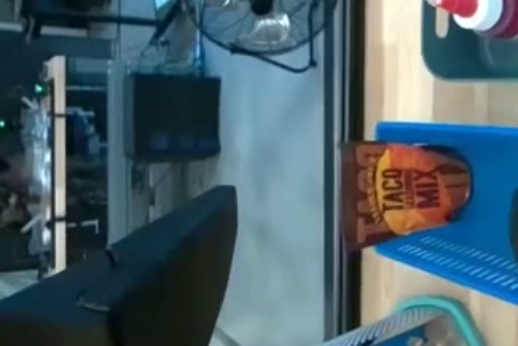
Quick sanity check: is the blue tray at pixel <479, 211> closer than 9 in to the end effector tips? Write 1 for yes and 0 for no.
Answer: 0
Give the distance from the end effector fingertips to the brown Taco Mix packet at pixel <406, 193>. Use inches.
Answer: The gap from the gripper tips to the brown Taco Mix packet at pixel <406, 193> is around 11.8 in.
